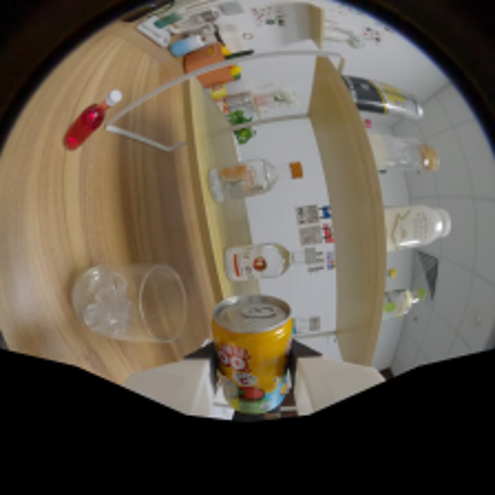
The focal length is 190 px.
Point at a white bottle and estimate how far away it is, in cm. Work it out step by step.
Pixel: (241, 264)
Edge pixels: (262, 244), (266, 277)
Span in pixels = sqrt((266 - 262)^2 + (277 - 244)^2) = 33 px
Real span ≈ 3.4 cm
Depth = focal length * real span / span in pixels = 190 * 3.4 / 33 = 19.6 cm
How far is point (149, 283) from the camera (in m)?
0.166
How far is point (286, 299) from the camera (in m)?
2.117
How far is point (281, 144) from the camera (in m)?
1.799
